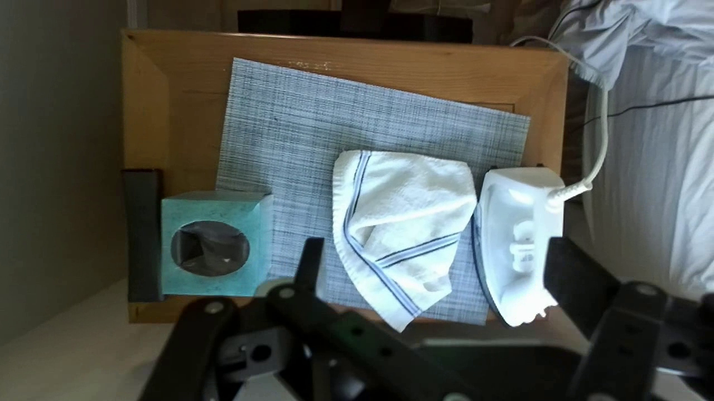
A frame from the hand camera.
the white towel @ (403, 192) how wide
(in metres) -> 0.18 metres
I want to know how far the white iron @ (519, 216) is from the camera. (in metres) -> 0.57 metres
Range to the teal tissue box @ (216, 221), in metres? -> 0.48 metres
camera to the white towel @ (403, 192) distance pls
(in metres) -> 0.60 metres
